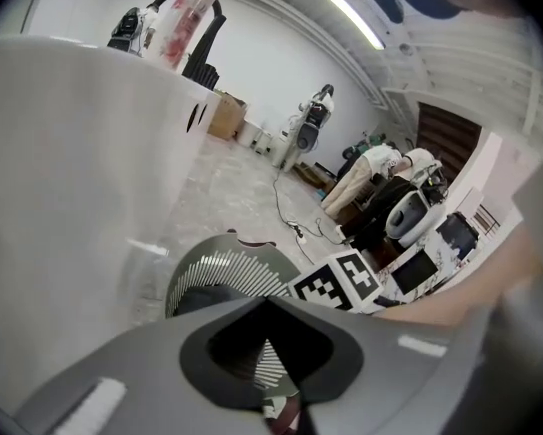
Along the viewing direction, how far away is the basket located at x=227, y=271? Roughly is fine.
About 0.4 m from the camera.

Along the viewing direction, how far away is the point at x=271, y=275? Roughly is fine.
About 0.4 m from the camera.

Along the viewing direction, how far away is the point at x=335, y=151? Roughly is fine.
About 3.5 m from the camera.

Along the viewing direction, how far away is the point at x=277, y=207? Roughly is fine.
About 1.3 m from the camera.

Along the viewing direction, how far away is the point at x=260, y=119? Roughly is fine.
About 2.6 m from the camera.

Along the viewing direction, how far away is the point at x=303, y=182? Roughly is fine.
About 2.7 m from the camera.

